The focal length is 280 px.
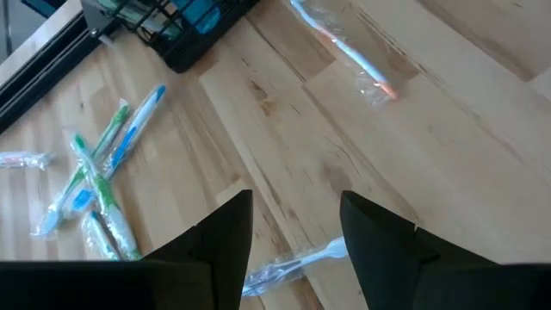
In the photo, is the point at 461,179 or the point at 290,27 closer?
the point at 461,179

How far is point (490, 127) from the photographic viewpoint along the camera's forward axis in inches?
8.07

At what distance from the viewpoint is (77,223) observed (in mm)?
342

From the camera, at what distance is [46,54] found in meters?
0.46

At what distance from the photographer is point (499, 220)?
0.614 ft

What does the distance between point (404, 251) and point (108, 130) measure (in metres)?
0.39

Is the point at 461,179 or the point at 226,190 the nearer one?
the point at 461,179

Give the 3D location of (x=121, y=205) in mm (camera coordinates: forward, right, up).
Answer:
(324, -181, -56)

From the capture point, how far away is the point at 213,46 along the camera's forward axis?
1.124 feet

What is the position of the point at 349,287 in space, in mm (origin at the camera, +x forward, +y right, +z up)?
(210, 55, -98)

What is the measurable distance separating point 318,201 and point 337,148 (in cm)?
5.0

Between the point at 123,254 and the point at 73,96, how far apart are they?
0.933 ft

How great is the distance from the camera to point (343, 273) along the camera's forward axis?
21.4 centimetres

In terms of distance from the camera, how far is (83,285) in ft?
0.11

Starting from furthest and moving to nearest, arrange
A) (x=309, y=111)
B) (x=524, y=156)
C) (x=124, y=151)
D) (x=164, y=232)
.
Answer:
(x=124, y=151) > (x=164, y=232) > (x=309, y=111) > (x=524, y=156)

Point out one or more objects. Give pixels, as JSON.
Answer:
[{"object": "clear-wrapped toothbrush", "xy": [293, 262]}]

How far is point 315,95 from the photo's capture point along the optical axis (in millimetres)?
269

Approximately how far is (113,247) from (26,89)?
1.149ft
